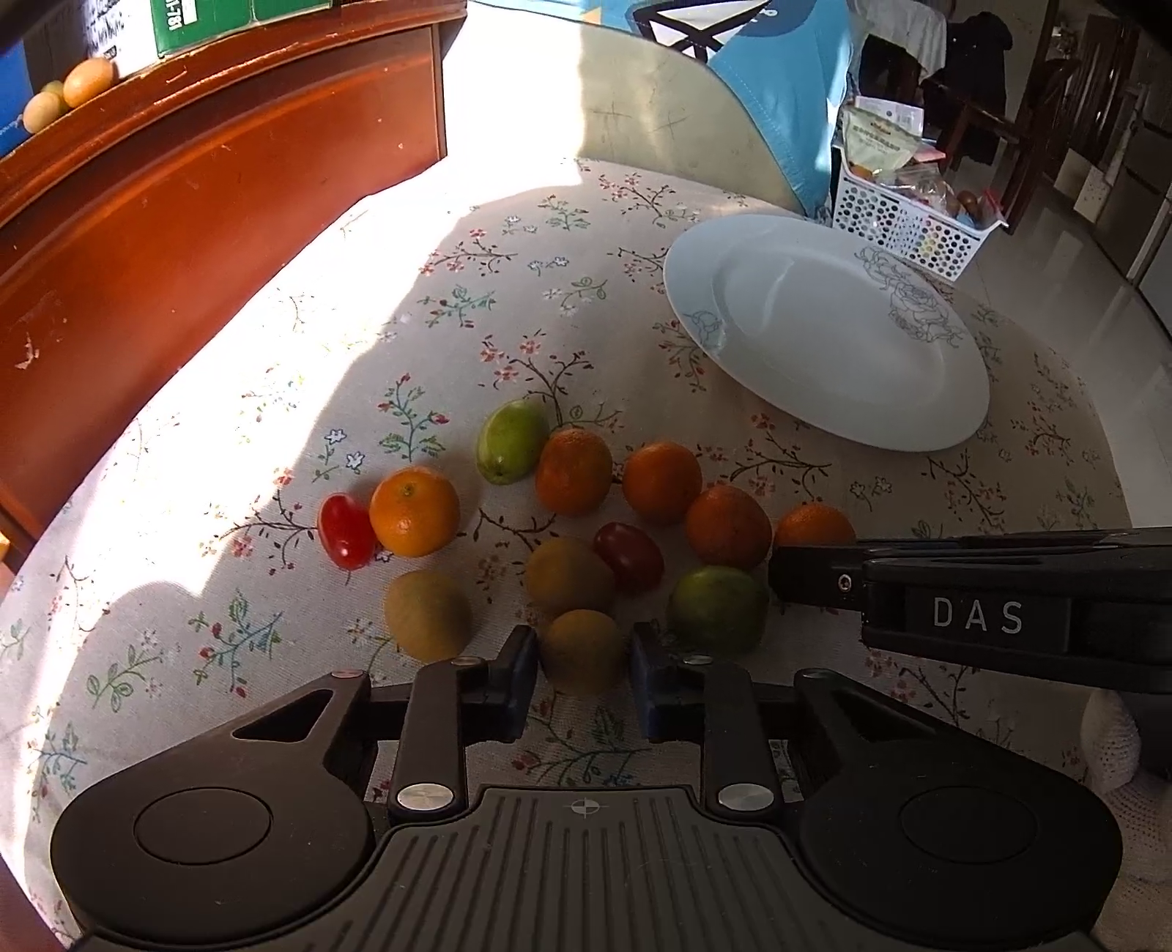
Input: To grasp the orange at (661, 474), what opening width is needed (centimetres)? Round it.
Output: 3
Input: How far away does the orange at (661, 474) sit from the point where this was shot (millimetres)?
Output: 191
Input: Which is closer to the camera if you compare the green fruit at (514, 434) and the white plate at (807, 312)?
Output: green fruit
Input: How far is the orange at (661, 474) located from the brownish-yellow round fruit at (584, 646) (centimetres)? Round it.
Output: 7
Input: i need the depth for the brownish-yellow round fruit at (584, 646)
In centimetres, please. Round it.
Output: 14
